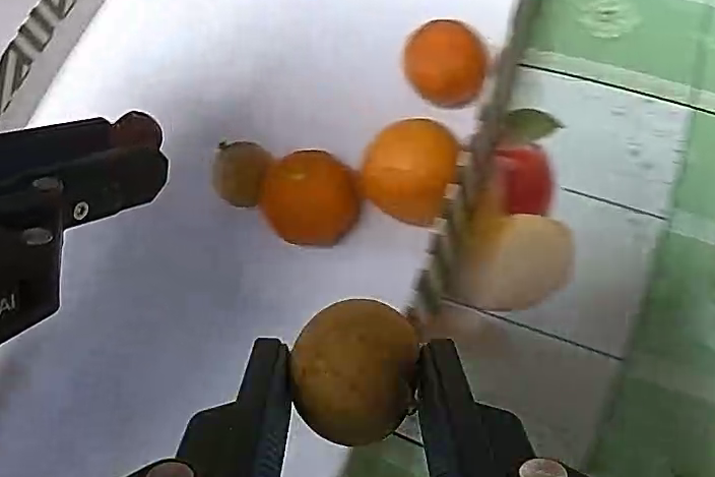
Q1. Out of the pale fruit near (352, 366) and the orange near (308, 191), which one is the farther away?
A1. the orange

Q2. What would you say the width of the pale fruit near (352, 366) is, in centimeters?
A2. 2.2 cm

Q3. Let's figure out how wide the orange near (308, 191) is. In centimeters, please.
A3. 3.3 cm

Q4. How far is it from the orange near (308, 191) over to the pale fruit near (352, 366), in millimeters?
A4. 99 mm

